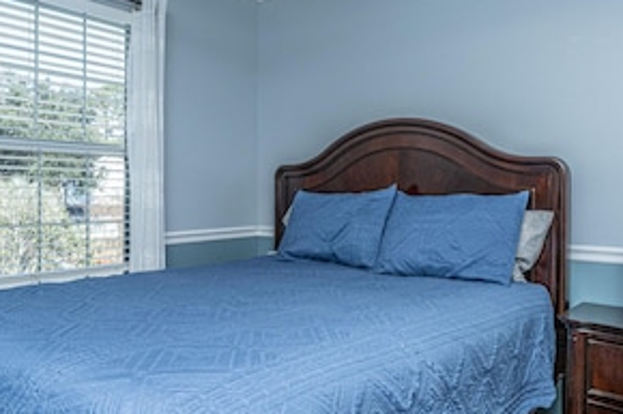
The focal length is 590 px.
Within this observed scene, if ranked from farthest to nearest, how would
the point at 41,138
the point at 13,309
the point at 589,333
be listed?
1. the point at 41,138
2. the point at 589,333
3. the point at 13,309

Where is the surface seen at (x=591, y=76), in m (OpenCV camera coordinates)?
(1.30, -0.61, 2.82)

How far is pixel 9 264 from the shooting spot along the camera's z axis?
8.80ft

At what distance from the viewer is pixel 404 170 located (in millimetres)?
3255

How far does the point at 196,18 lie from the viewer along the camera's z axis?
3.60 metres

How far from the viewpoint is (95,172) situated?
3.06 meters

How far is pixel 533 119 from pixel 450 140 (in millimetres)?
412

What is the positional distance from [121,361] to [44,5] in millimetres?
2227

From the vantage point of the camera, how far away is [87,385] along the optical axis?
3.75 feet

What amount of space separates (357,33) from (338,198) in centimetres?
107

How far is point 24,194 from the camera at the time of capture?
2752 millimetres

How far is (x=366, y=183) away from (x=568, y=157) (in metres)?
1.05

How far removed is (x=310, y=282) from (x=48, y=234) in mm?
1366

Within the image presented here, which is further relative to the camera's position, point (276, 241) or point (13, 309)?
point (276, 241)

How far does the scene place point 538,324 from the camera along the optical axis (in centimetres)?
234

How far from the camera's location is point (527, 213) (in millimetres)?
2799

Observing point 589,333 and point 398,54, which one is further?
point 398,54

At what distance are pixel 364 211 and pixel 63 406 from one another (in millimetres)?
2111

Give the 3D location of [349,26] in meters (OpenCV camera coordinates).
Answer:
(0.22, -1.10, 3.63)

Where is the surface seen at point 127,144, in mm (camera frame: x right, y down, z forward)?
(-998, -336, 3143)

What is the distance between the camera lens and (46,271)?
282cm

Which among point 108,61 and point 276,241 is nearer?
point 108,61

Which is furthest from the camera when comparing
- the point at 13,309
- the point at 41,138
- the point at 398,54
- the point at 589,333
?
the point at 398,54
